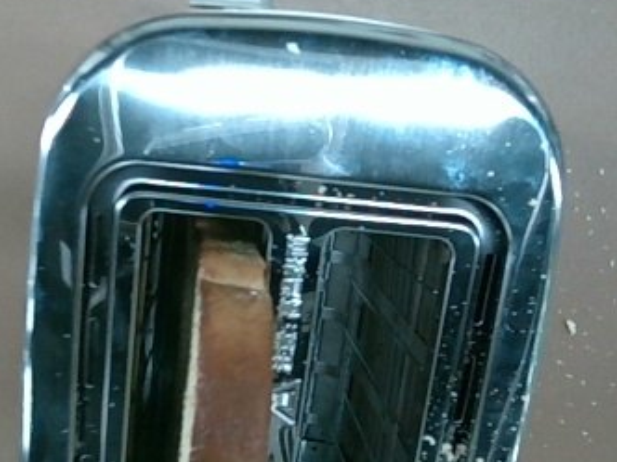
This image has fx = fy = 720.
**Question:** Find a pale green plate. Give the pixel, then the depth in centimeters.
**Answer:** I don't see the pale green plate anywhere in the frame.

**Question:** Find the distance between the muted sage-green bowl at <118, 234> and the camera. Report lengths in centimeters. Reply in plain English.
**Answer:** This photo doesn't show any muted sage-green bowl.

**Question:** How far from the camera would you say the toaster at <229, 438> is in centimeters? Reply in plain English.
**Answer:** The distance from the camera to the toaster at <229, 438> is 16.4 centimeters.

